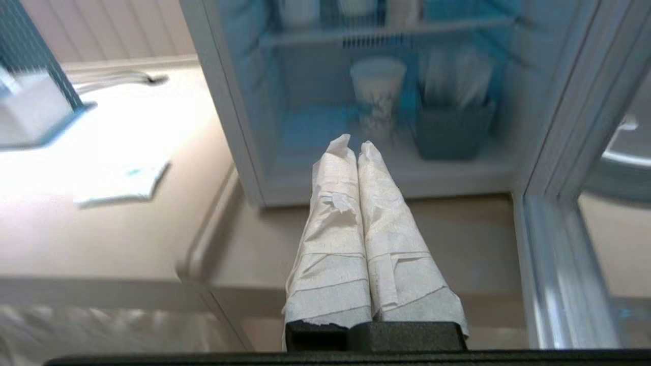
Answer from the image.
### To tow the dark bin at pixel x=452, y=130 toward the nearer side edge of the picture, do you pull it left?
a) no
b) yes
a) no

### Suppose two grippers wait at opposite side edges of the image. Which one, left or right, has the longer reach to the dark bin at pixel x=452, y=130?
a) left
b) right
a) left

